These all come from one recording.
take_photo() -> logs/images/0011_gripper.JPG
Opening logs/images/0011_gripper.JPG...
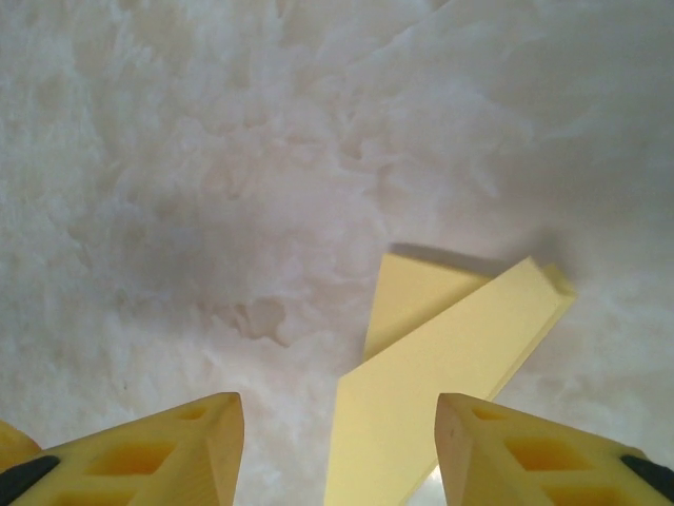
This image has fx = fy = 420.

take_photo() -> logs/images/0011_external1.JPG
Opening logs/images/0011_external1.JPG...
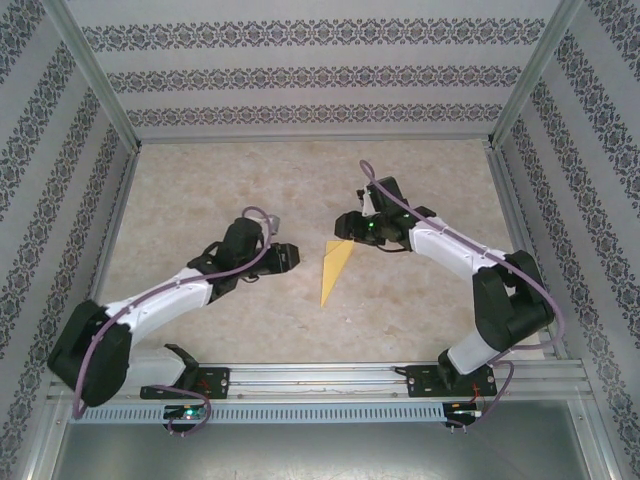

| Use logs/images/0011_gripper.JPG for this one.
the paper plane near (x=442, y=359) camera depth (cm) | 17.1 |
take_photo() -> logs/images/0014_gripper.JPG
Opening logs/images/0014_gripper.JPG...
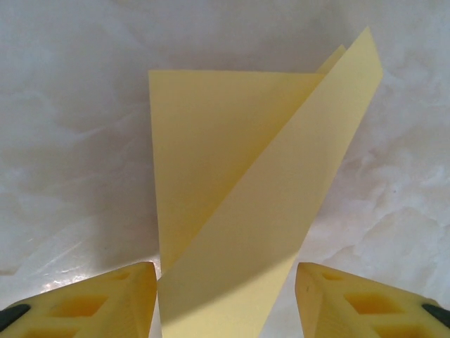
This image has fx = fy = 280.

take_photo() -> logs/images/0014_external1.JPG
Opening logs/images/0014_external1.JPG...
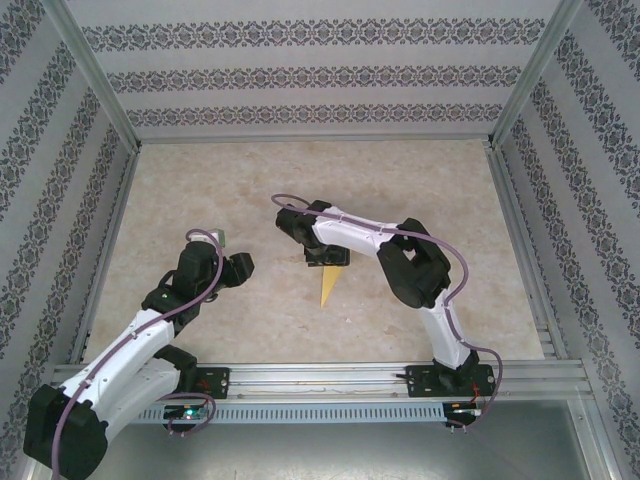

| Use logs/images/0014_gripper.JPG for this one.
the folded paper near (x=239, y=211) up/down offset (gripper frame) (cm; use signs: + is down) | -2.4 |
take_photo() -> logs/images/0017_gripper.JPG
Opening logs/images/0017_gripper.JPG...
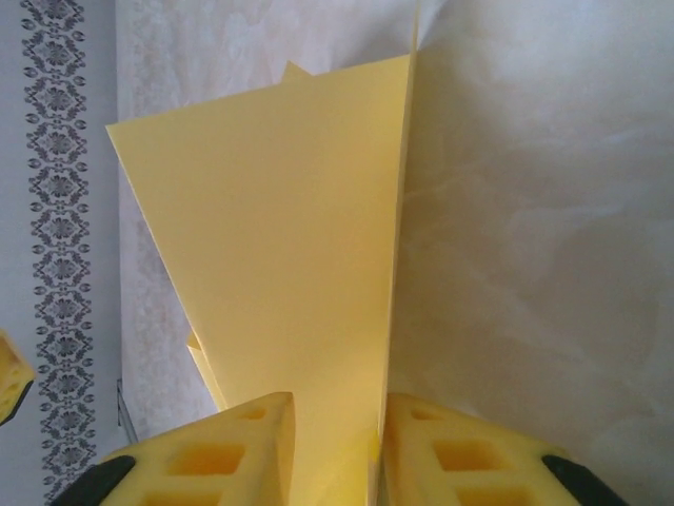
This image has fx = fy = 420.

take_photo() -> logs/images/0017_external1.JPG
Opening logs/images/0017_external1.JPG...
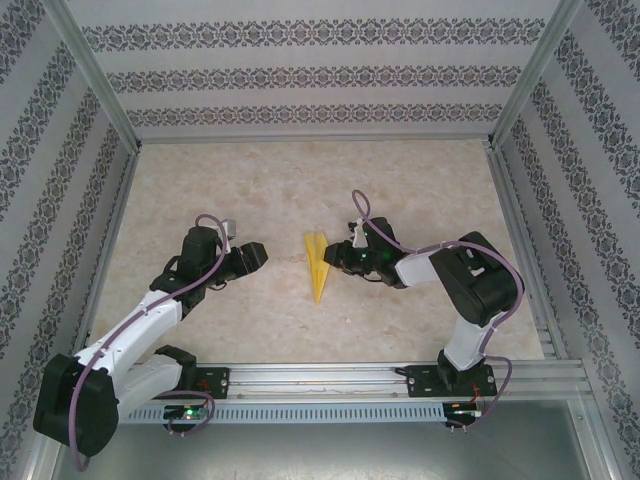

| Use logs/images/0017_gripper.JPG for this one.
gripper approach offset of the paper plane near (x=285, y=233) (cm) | 3.4 |
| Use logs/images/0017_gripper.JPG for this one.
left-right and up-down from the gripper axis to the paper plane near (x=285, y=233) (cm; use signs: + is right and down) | [-1.4, -3.0] |
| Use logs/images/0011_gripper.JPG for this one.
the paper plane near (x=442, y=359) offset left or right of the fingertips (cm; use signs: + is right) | 4.3 |
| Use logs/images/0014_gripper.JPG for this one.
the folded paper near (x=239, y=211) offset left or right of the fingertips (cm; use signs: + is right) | 0.4 |
